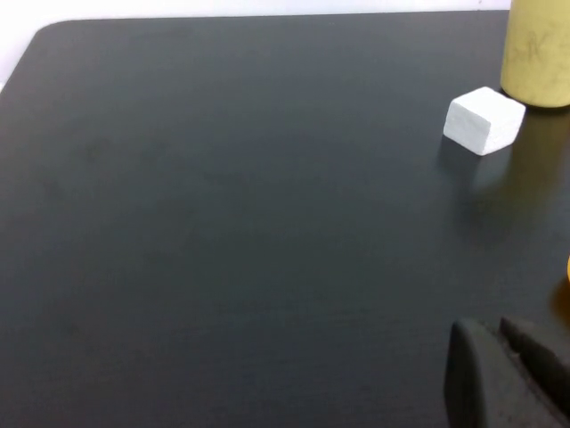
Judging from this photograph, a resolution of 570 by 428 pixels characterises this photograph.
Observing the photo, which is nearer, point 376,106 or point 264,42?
point 376,106

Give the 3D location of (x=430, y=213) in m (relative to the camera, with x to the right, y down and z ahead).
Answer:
(0.079, -0.003, 0.299)

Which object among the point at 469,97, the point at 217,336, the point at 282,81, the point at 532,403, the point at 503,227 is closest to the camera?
the point at 532,403

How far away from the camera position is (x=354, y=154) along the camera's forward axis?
1.136 ft

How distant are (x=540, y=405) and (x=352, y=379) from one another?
0.459ft

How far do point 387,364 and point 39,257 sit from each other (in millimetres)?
173

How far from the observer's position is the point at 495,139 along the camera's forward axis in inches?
13.63

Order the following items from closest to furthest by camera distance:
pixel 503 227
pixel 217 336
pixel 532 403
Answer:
pixel 532 403 → pixel 217 336 → pixel 503 227

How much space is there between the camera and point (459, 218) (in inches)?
11.69

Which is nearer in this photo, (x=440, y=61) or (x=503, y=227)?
(x=503, y=227)

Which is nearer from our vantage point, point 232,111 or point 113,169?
point 113,169

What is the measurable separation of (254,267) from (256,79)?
8.58 inches

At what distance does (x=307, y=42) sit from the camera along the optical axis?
49.9 centimetres

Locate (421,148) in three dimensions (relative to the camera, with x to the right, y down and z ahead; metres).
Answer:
(0.088, -0.046, 0.353)

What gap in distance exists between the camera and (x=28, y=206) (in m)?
0.298

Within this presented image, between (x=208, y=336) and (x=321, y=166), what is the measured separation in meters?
0.144

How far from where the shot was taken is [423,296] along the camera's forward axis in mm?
251

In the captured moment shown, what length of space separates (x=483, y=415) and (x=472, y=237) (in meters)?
0.216

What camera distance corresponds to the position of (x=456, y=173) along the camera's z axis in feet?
1.088

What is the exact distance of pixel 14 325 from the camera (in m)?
0.232

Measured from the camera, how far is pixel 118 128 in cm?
36.8

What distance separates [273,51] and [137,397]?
0.353 metres

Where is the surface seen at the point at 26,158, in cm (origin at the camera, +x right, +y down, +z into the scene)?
(-16.1, -3.8, 33.7)
